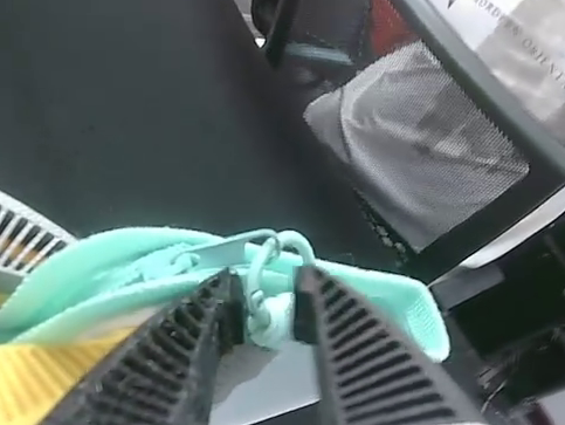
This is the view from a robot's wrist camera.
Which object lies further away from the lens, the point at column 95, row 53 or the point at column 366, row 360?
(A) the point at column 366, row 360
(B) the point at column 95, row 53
B
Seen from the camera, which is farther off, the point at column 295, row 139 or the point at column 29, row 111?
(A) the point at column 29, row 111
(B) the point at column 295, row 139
B
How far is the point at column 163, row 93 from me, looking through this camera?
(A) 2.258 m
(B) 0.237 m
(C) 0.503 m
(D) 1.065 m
C
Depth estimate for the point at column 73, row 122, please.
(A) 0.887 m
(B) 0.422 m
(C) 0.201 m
B
